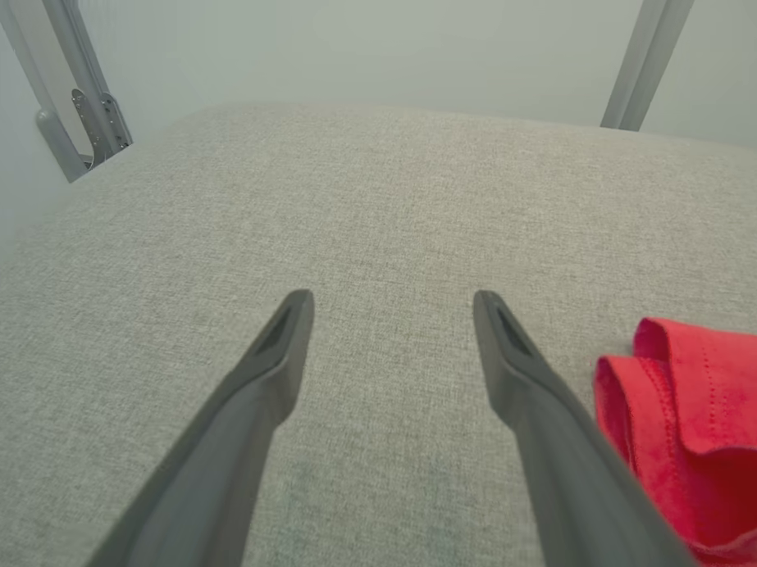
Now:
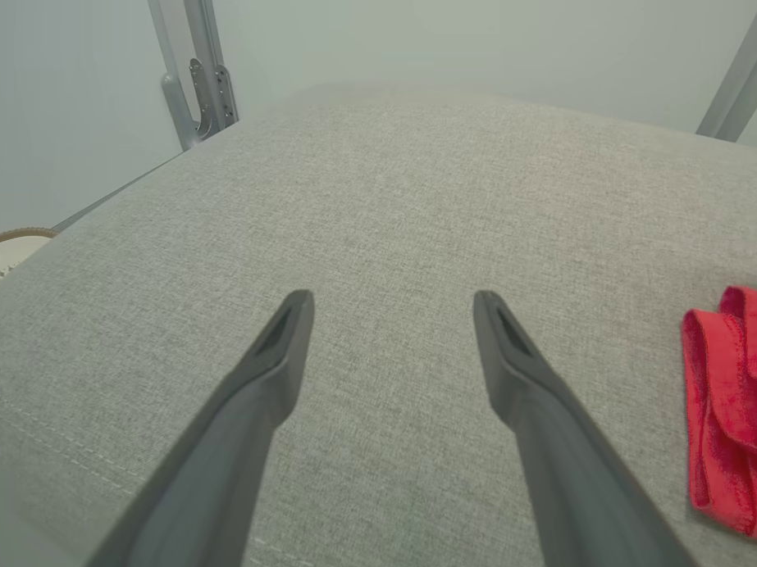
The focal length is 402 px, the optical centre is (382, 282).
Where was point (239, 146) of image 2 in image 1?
[86, 200]
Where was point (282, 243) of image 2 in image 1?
[118, 330]
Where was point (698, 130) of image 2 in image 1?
[602, 122]
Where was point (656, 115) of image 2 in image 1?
[562, 111]
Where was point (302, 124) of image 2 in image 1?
[167, 164]
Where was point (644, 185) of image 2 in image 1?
[543, 200]
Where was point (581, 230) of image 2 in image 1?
[477, 265]
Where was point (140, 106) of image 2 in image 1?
[13, 149]
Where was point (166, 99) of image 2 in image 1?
[44, 137]
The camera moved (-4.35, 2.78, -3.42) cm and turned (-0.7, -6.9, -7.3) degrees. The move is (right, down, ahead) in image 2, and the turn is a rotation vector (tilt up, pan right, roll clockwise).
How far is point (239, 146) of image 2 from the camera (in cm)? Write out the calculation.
Match in image 1: (86, 200)
Lens distortion: too large to triangulate
Depth ≈ 32.2 cm
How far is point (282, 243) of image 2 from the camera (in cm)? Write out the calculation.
Match in image 1: (118, 330)
Lens distortion: small
Without the rotation = (118, 330) rotated by (0.7, 6.9, 7.3) degrees = (179, 293)
Parallax in x = 179 - 282 = -103 px
Pixels from centre = 179 - 382 = -203 px
Depth = (focal length · move right - pixels from centre · move ahead) / parallax = (402 · (-4.35) - (-203) · (-3.42)) / (-103) = (-1748.7 - 694.26) / (-103) = -2442.96 / (-103) = 23.7 cm
